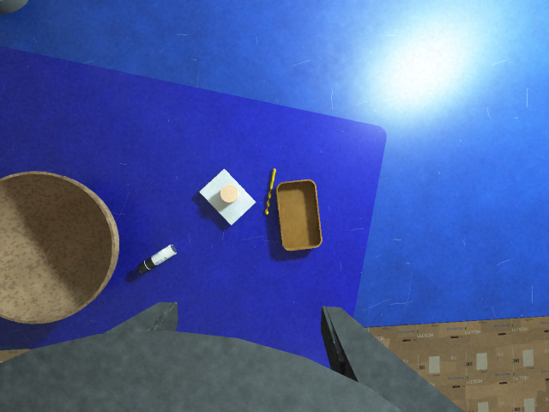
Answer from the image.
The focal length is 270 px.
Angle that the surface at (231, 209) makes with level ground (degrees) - 0 deg
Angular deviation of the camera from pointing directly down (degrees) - 4 deg
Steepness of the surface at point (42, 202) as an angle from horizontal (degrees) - 37 deg
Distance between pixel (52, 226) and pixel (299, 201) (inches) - 13.0 inches
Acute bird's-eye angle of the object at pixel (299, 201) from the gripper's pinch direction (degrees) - 82 deg
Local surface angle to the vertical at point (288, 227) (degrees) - 90 deg
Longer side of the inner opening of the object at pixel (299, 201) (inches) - 3.5 inches
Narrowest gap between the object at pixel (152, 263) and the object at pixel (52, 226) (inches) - 1.1 inches
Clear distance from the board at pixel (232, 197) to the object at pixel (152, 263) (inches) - 3.0 inches
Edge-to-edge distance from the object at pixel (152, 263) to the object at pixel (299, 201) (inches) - 5.6 inches
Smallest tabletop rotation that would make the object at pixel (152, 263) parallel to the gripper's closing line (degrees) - 33 deg
